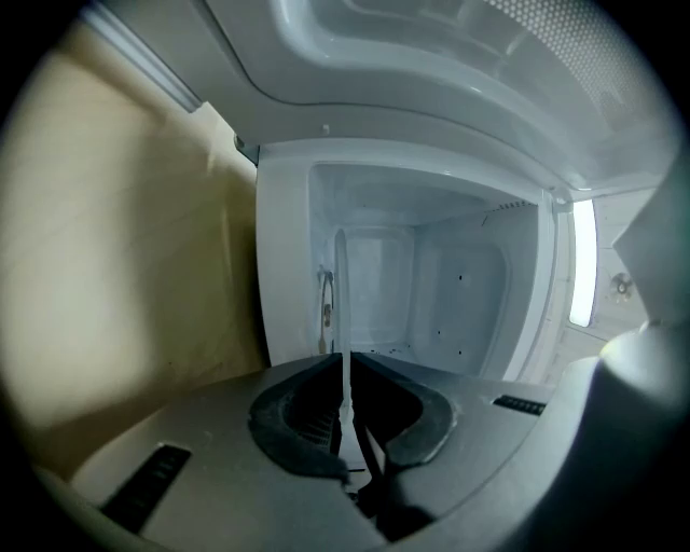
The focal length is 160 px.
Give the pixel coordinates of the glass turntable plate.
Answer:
(341, 312)

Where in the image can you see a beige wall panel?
(129,249)

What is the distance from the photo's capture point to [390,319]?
0.372 metres

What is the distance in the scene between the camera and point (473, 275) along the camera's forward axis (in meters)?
0.188
